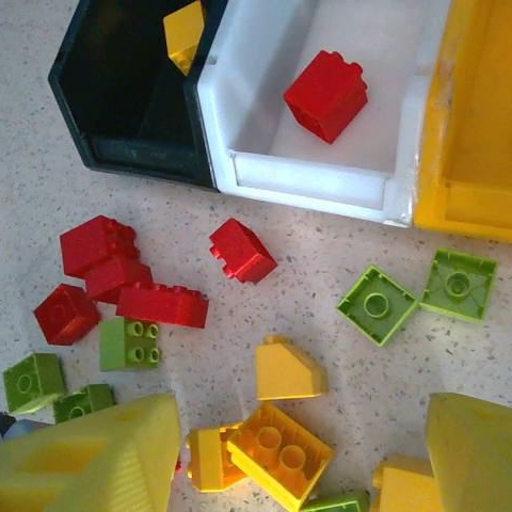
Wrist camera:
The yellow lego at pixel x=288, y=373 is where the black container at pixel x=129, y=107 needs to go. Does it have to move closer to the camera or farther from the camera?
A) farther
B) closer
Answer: B
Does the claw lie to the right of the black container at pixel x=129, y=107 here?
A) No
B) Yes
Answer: B
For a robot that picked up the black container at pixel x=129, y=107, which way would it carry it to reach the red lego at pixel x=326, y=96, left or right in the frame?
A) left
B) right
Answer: B
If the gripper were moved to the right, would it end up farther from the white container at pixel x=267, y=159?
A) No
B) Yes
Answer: B
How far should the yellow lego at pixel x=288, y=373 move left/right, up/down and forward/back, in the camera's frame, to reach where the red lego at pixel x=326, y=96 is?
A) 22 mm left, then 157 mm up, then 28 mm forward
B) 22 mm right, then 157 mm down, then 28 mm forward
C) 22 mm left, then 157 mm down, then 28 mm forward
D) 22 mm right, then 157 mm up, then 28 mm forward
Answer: D
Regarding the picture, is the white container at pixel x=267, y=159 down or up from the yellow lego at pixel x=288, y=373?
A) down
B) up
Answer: B
